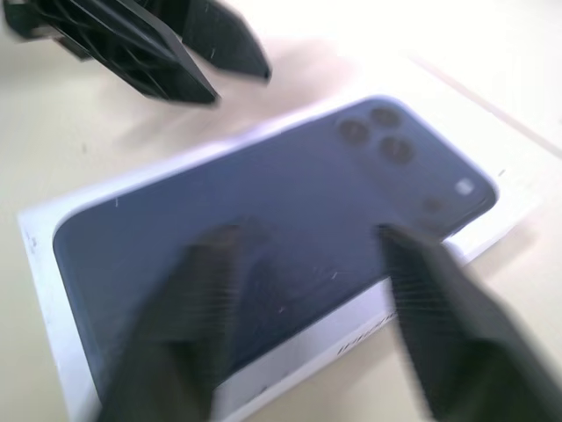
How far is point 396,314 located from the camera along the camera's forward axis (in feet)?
0.268

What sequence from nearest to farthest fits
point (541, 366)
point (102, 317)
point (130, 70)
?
point (541, 366) < point (102, 317) < point (130, 70)

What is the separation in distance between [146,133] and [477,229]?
7.11 inches

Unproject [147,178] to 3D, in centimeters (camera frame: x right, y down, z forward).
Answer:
(-5.4, -1.3, 14.3)

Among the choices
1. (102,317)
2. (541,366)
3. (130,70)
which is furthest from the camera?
(130,70)

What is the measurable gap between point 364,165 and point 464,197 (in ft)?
0.154

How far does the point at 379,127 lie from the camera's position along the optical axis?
0.166 metres

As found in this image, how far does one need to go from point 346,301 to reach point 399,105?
12.1cm

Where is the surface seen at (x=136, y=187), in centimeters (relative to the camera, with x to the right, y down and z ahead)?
(-5.8, -0.9, 14.3)

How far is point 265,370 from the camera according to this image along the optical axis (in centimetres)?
9.7

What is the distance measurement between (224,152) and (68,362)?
0.323ft

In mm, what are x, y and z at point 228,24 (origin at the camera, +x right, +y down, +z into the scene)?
(-23, -88, 163)

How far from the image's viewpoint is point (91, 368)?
3.83 inches

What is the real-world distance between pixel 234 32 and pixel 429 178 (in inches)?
4.41

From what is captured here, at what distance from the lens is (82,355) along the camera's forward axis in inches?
3.91

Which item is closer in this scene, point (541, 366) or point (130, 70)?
point (541, 366)

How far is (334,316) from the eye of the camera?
10.5cm

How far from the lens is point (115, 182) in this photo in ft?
0.446

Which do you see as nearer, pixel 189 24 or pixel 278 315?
pixel 278 315

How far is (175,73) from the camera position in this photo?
0.136m

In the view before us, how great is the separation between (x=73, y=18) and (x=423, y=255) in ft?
0.446

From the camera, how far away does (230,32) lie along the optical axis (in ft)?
0.539
